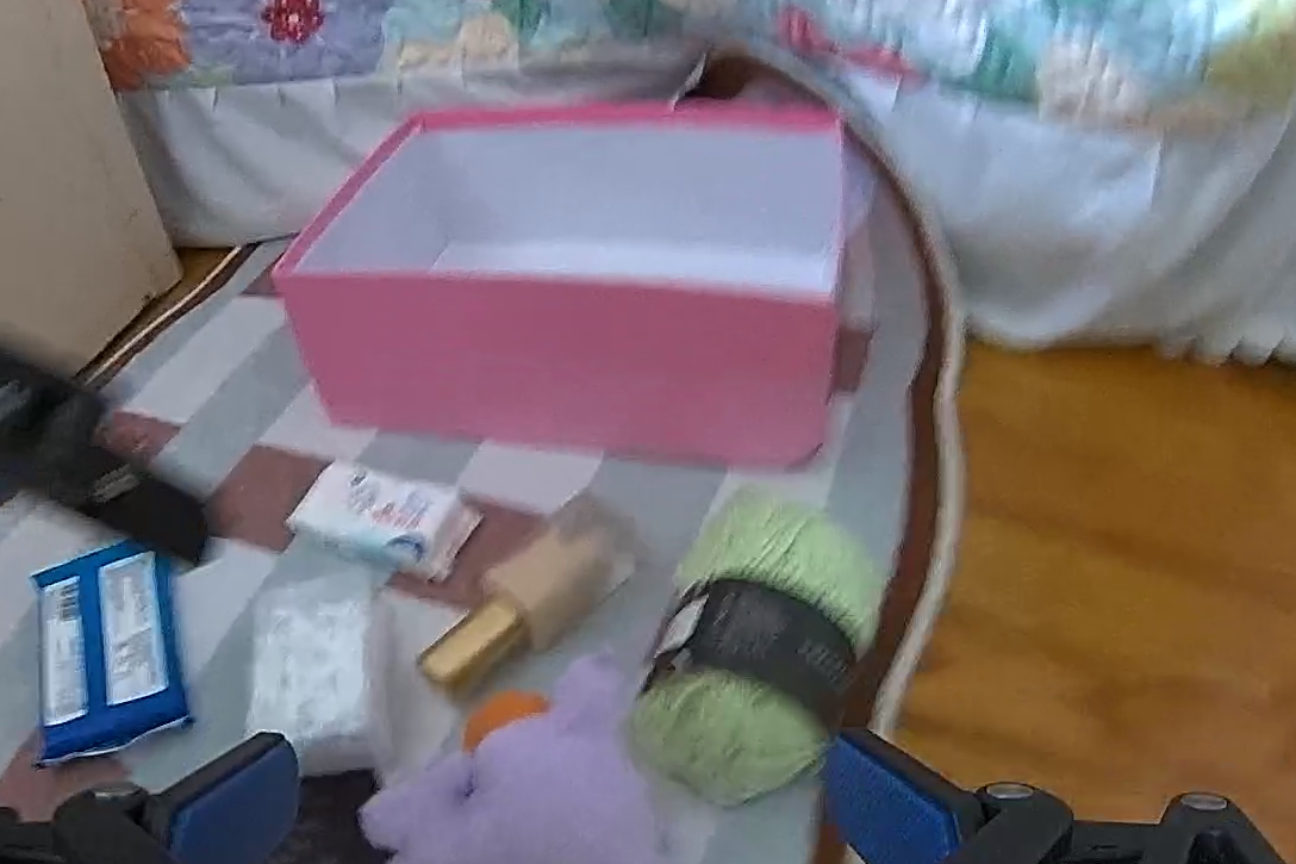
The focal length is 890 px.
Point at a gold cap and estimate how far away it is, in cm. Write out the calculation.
Position in the image: (487, 635)
Opposite edges: (431, 682), (520, 612)
Apparent span = sqrt((520 - 431)^2 + (682 - 612)^2) = 113 px
True span ≈ 4.7 cm
Distance = focal length * true span / apparent span = 890 * 4.7 / 113 = 37.0 cm
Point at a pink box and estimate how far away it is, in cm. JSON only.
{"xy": [666, 222], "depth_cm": 55.3}
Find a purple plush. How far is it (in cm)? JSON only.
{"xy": [547, 819], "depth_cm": 28.6}
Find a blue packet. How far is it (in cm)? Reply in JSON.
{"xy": [110, 652], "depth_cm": 37.2}
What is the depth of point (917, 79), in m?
0.43
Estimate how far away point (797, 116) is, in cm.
47.8
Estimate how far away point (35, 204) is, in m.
0.49
